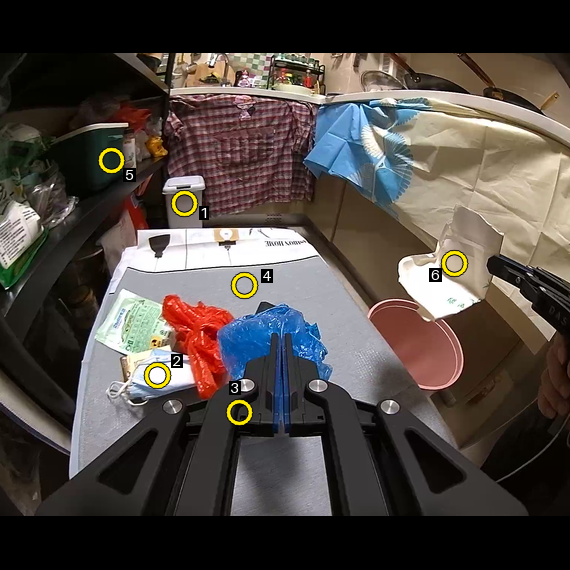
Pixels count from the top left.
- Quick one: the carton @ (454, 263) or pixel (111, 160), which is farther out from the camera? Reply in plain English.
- Pixel (111, 160) is farther.
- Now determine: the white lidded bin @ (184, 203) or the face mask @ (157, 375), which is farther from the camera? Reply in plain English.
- The white lidded bin, I'd say.
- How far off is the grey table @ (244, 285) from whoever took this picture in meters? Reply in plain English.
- I'd estimate 0.43 meters.
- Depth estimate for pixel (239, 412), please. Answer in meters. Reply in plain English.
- Its depth is about 0.07 meters.
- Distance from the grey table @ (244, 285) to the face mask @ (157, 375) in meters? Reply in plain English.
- About 0.25 meters, straight-line.
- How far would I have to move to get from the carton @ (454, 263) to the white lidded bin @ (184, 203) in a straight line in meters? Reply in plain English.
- Best guess: 1.03 meters.
